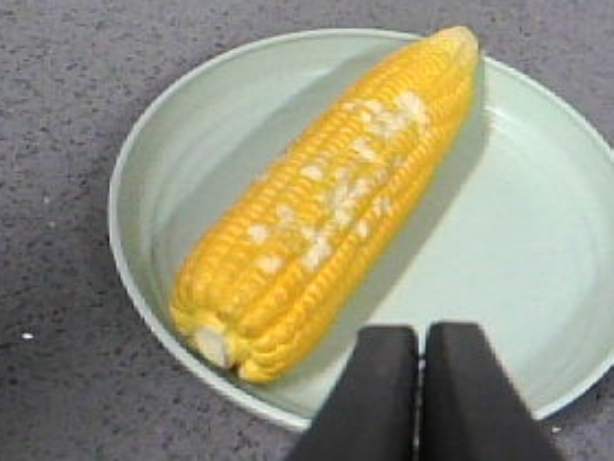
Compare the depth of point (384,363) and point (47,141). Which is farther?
Point (47,141)
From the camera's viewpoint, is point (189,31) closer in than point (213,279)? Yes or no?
No
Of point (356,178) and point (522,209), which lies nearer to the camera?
Point (356,178)
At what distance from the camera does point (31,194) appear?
About 421mm
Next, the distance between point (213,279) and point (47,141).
About 132mm
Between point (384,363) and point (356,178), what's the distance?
About 264mm
